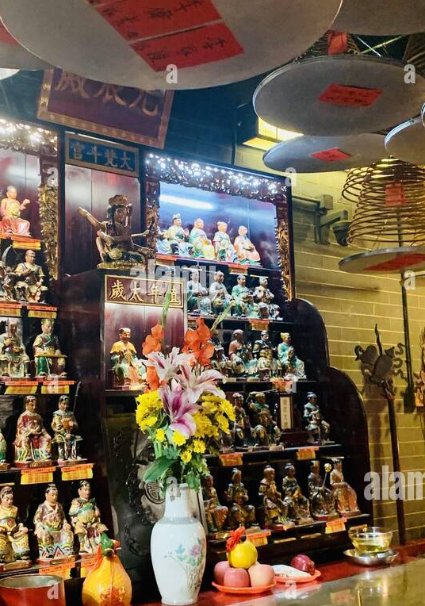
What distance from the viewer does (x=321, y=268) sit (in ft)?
18.4

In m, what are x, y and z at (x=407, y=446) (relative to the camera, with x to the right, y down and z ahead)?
(1.61, 1.19, 6.08)

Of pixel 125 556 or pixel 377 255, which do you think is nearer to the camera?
pixel 125 556

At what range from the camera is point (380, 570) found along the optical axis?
3.62 metres

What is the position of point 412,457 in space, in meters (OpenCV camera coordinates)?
(1.66, 1.29, 6.12)

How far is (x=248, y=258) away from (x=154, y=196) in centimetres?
81

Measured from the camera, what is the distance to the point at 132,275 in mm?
3591

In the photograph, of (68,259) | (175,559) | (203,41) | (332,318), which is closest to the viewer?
(203,41)

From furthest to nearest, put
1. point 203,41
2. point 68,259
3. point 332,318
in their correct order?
point 332,318 > point 68,259 > point 203,41

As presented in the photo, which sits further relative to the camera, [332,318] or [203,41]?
[332,318]

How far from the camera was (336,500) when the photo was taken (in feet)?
14.4

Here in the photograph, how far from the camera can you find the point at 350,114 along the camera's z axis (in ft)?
8.64

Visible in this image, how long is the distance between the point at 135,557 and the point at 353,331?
3.10m

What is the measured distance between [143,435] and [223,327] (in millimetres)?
1235

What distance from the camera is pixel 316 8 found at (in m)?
1.55

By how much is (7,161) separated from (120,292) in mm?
927

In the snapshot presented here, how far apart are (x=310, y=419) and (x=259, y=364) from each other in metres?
0.50

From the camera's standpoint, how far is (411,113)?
2.64 meters

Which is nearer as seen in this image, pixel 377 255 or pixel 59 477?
pixel 59 477

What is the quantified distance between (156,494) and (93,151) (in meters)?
1.91

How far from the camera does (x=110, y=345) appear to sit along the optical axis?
348cm

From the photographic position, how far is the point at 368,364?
5.66 meters

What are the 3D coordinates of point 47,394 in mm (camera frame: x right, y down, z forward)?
(-811, 450, 3515)
